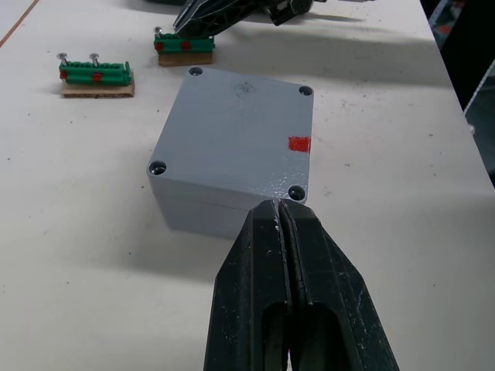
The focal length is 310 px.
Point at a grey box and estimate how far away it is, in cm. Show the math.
Pixel: (233, 147)
Opposite edges: (157, 142), (308, 167)
Apparent size = sqrt((308 - 157)**2 + (167 - 142)**2) = 153 px
Physical size ~ 7.0 cm
Depth = focal length * physical size / apparent size = 310 * 7.0 / 153 = 14.2 cm
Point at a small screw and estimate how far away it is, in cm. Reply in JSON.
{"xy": [63, 56], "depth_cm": 23.5}
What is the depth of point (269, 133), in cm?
14.7
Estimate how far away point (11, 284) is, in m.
0.152
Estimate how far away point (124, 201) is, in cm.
18.1
